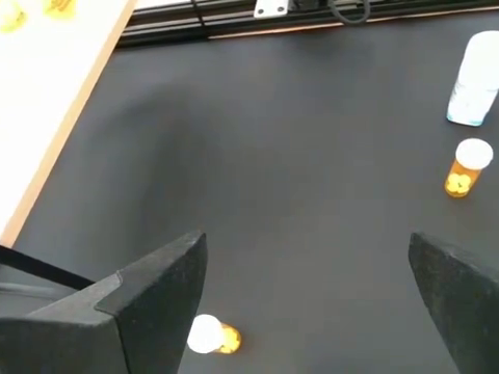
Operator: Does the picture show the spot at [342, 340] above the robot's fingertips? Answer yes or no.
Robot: No
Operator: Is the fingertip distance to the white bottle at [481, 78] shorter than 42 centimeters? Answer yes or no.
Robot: Yes
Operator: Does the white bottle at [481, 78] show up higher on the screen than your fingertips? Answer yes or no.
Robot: Yes
